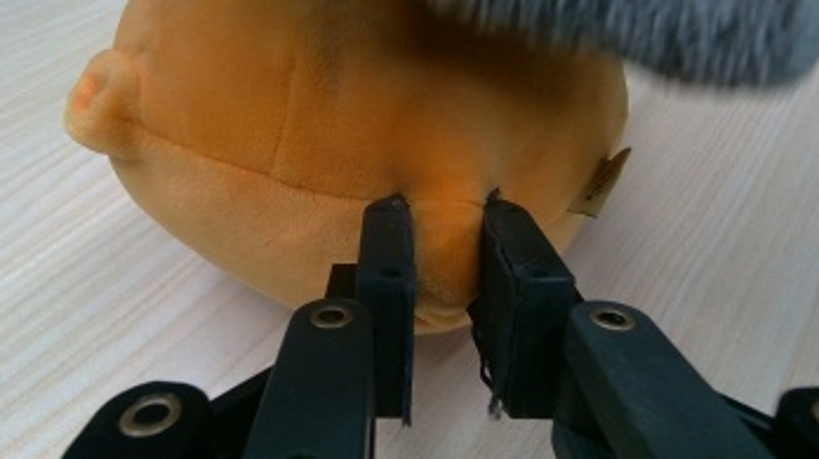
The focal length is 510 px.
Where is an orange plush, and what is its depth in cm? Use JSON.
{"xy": [288, 100], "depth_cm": 9.1}
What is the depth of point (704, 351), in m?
0.145
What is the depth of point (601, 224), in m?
0.178
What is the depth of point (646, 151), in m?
0.201
